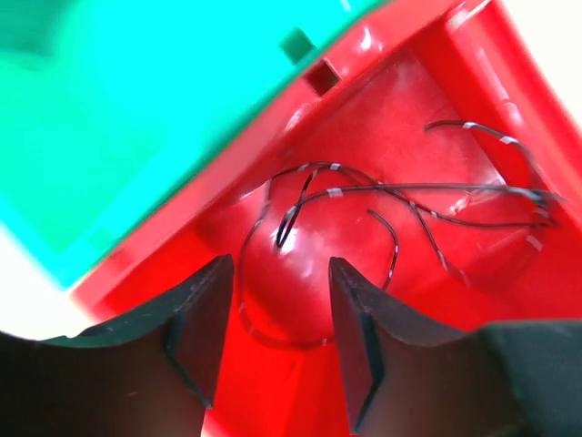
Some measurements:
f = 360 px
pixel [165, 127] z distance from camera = 181mm
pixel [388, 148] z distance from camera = 163mm
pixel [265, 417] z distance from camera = 162mm
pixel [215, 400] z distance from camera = 151mm
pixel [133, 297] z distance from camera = 145mm
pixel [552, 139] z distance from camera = 115mm
